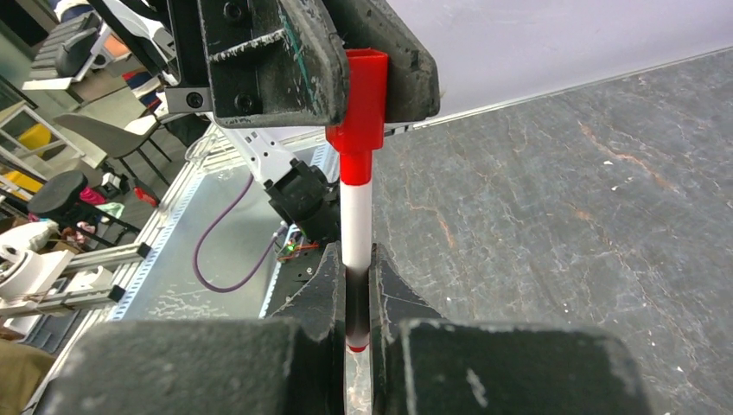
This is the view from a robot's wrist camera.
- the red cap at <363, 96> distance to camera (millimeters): 87
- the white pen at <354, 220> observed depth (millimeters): 112
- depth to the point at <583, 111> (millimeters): 585
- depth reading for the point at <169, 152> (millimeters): 3242
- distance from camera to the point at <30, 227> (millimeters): 2389
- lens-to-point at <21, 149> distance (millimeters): 3795
